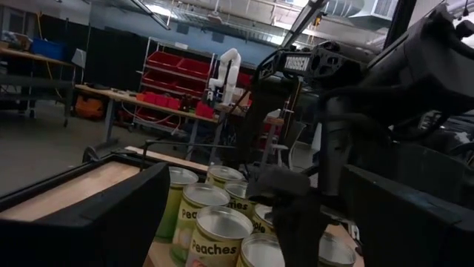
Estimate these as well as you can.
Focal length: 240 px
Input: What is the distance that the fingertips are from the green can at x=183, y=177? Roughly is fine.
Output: 29 centimetres
